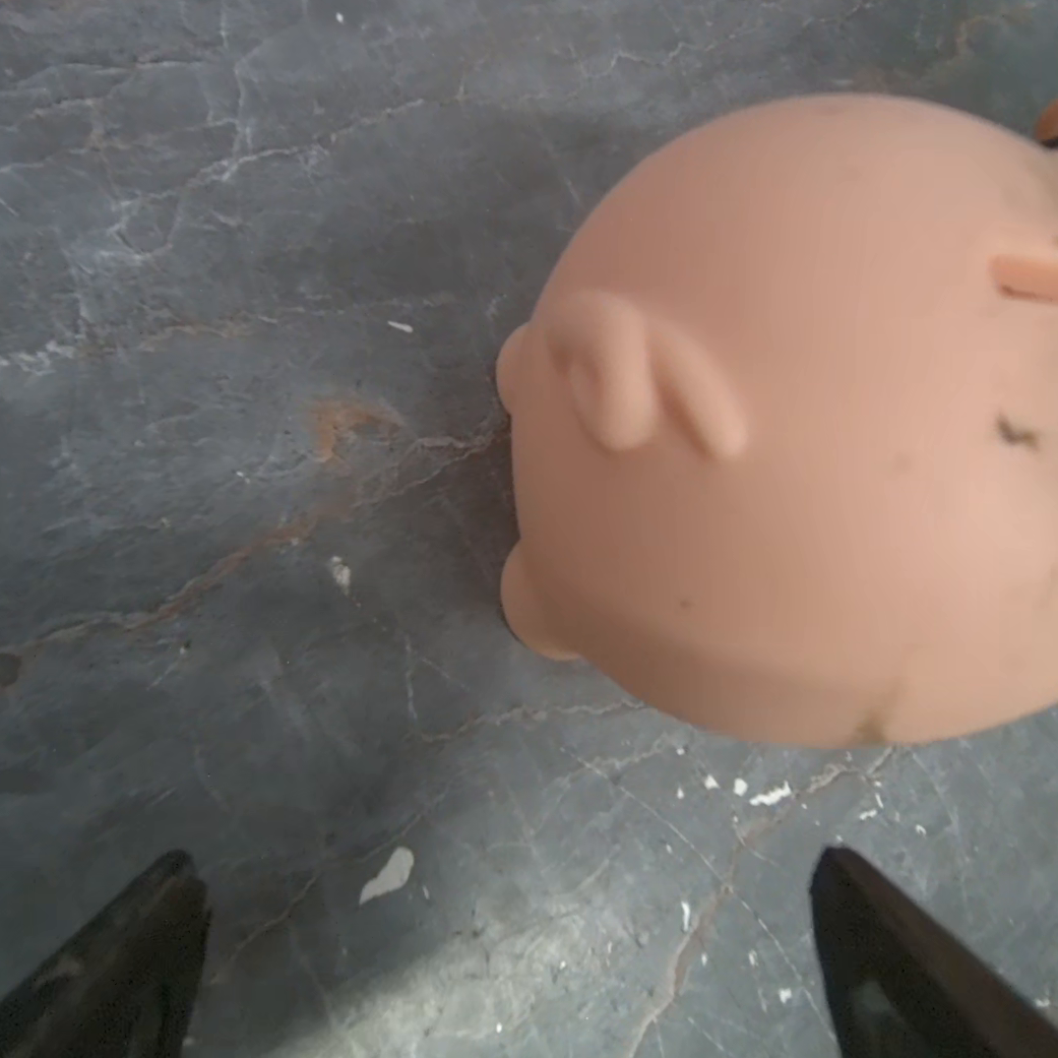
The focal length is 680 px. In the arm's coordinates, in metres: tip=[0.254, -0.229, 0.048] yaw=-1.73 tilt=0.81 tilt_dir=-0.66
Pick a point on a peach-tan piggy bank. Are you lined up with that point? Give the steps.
Peach-tan piggy bank: at (893, 483)
Going straight down, the gripper lands at: (406, 802)
Gap right in the picture ≈ 0.026 m
Gap up in the picture ≈ 0.045 m
Picture right, in the arm's axes = (cos(yaw), sin(yaw)) = (cos(-1.73), sin(-1.73)) = (-0.159, -0.987)
Picture up, in the arm's axes = (-sin(yaw), cos(yaw)) = (0.987, -0.159)
Move = gap right × picture right + gap up × picture up = 0.026 × (-0.159, -0.987) + 0.045 × (0.987, -0.159) = (0.040, -0.033) m
Goal = tip + move = (0.254, -0.229) + (0.040, -0.033) = (0.294, -0.262) m
Distance to move = √(0.040² + (-0.033)²) = 0.052 m
Lined up (within 0.02 m)? 0.052 ≥ 0.02, so no
